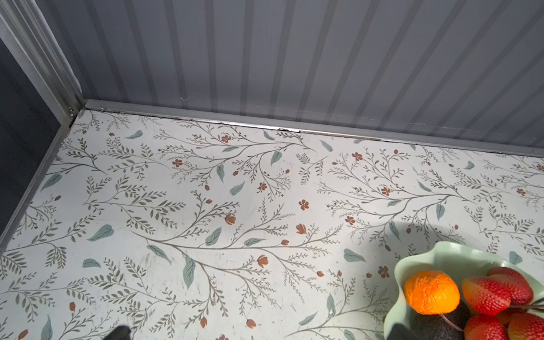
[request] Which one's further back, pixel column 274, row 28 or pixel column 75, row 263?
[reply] Pixel column 274, row 28
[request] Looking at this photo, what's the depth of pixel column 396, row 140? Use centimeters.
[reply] Approximately 51.8 cm
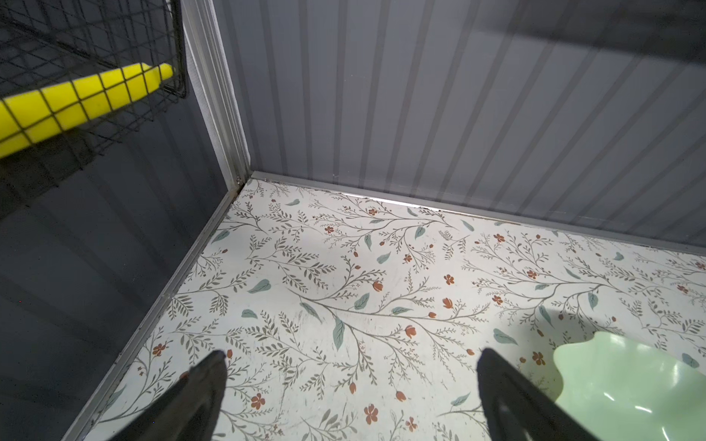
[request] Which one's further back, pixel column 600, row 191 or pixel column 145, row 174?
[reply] Pixel column 600, row 191
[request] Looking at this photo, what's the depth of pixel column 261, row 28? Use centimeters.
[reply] Approximately 37.4 cm
